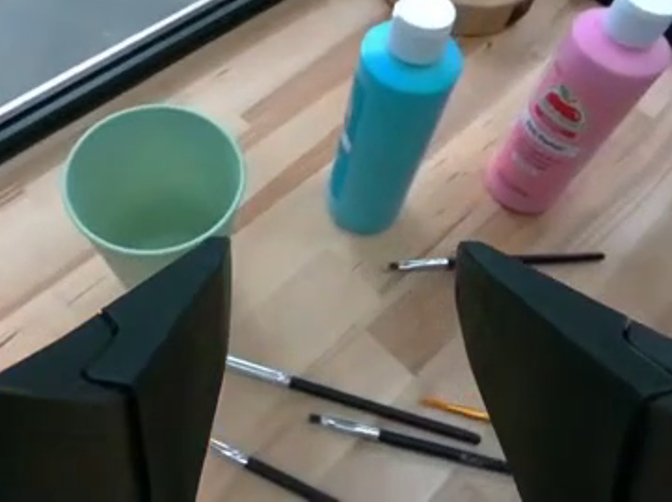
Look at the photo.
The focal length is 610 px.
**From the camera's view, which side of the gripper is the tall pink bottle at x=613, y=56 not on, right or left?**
Left

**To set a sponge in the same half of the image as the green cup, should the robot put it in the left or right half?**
Left

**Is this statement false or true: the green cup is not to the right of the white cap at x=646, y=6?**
True

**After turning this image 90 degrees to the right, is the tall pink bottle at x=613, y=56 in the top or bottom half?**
Bottom

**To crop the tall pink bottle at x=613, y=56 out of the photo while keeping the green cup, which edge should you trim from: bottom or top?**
Top

